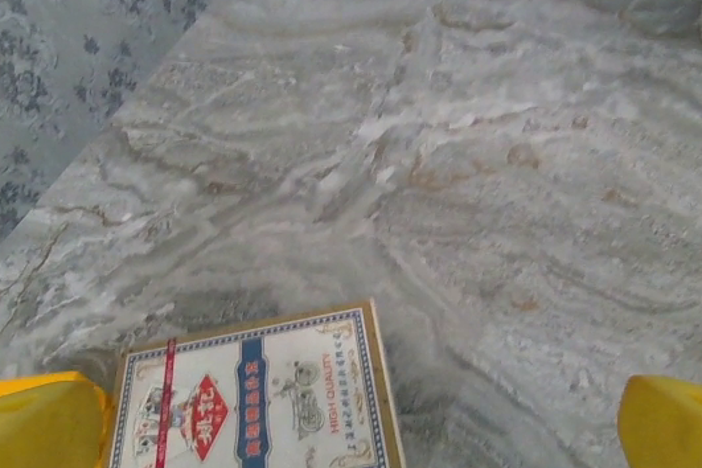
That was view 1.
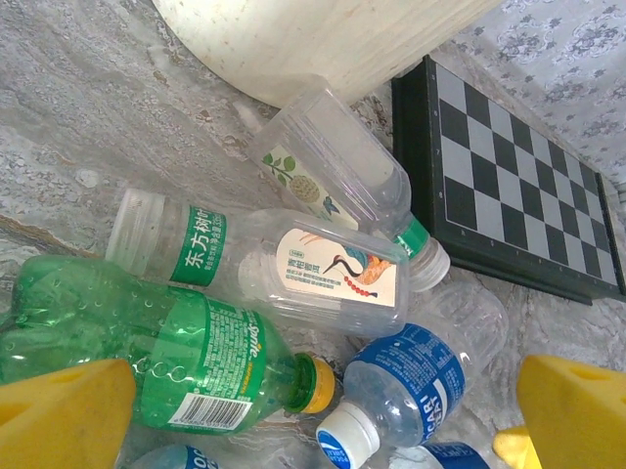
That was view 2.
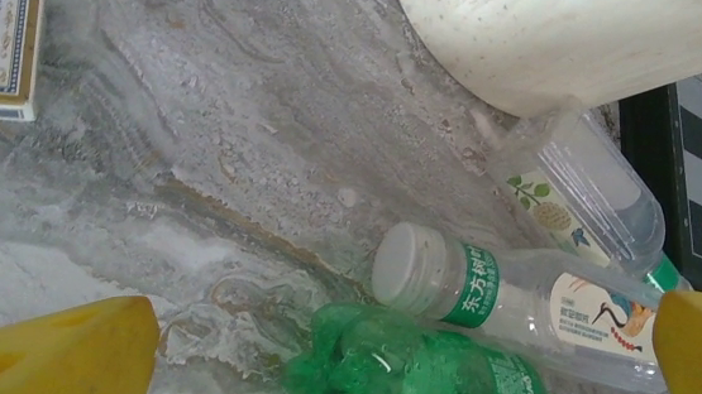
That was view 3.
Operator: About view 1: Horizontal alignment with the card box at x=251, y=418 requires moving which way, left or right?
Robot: left
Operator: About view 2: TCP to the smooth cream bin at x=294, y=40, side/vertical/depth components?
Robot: left by 17 mm, then up by 78 mm, then forward by 180 mm
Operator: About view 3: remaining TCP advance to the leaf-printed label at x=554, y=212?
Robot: 172 mm
